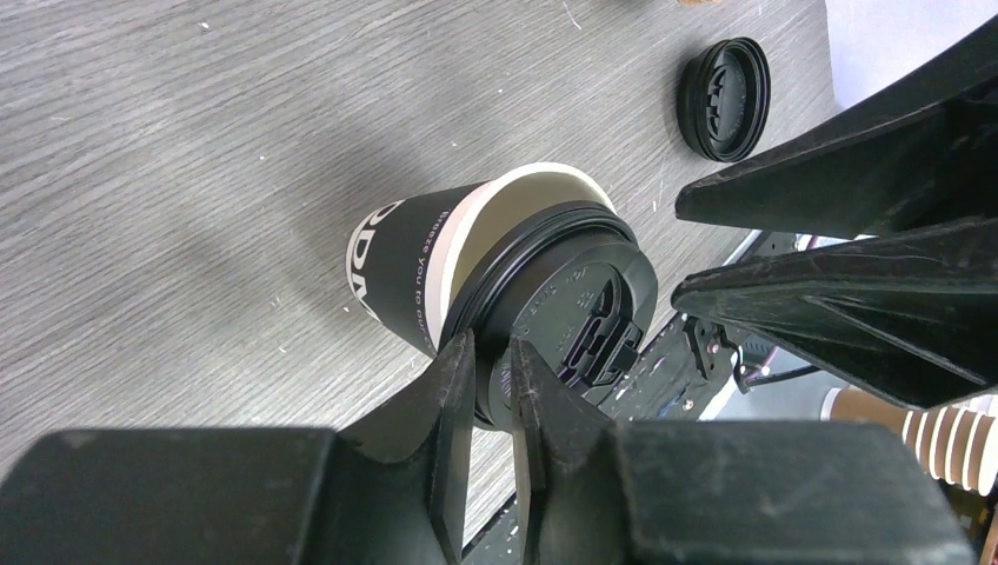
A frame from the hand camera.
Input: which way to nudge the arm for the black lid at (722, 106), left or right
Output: Right.
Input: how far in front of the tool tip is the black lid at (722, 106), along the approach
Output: 28.0 centimeters.
